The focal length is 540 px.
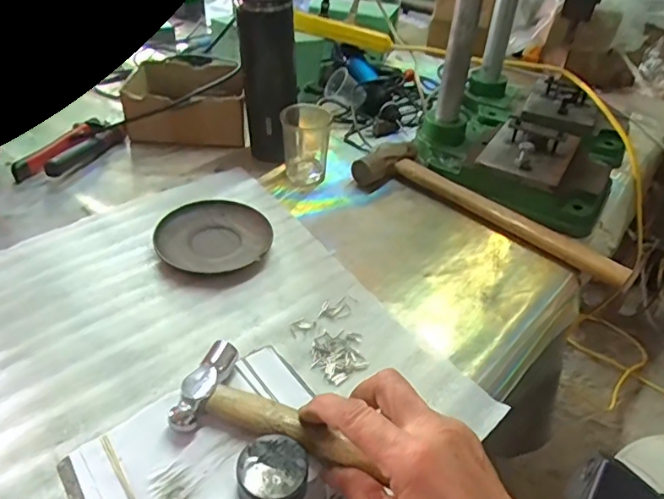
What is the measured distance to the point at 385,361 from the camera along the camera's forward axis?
448mm

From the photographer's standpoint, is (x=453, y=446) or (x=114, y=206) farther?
(x=114, y=206)

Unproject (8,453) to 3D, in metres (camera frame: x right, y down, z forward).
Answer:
(-0.218, 0.137, 0.362)

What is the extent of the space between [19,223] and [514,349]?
51.0 centimetres

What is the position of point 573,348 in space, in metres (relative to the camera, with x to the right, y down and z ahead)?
(0.550, 0.225, 1.230)

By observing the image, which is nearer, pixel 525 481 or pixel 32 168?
pixel 32 168

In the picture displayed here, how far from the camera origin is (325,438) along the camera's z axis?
0.308 meters

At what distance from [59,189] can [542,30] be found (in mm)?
838

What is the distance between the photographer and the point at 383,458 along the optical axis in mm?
267

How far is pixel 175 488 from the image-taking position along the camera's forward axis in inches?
11.57

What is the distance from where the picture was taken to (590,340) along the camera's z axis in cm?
126.0

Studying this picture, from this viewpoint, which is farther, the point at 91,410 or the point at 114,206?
the point at 114,206

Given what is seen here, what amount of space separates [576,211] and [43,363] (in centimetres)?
56.2

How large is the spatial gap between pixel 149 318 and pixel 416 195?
0.346 meters

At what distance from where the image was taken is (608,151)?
0.755 metres

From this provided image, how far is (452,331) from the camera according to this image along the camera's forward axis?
1.588ft

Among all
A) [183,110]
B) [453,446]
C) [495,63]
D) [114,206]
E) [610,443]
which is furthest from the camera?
[610,443]

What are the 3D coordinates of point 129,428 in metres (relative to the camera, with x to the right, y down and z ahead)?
(-0.119, 0.105, 0.316)

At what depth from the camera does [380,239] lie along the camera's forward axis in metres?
0.579

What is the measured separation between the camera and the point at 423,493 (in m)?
0.254

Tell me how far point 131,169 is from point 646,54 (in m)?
1.031

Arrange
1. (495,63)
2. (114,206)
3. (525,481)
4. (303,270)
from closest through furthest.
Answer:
(303,270), (114,206), (495,63), (525,481)

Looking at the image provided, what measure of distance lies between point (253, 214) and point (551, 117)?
1.570 ft
